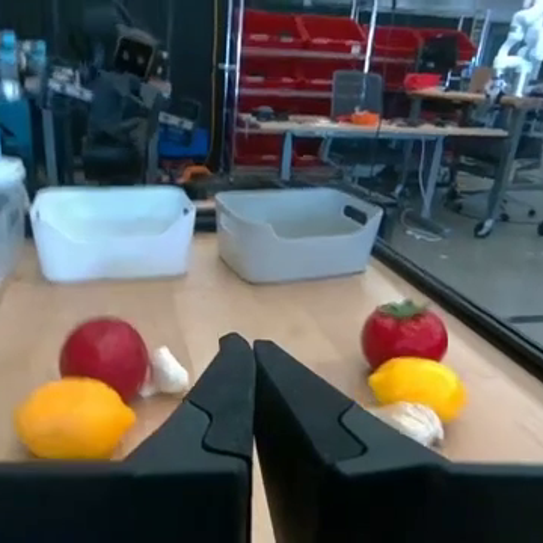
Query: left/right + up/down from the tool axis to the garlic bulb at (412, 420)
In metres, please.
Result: right by 0.122 m, down by 0.146 m
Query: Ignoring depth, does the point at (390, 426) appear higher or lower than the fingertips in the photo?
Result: lower
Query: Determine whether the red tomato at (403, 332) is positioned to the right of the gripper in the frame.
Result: yes
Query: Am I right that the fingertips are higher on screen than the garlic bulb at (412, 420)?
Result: yes
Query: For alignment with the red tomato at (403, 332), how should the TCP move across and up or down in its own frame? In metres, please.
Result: right by 0.148 m, down by 0.131 m
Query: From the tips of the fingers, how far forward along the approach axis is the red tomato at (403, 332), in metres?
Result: approx. 0.263 m
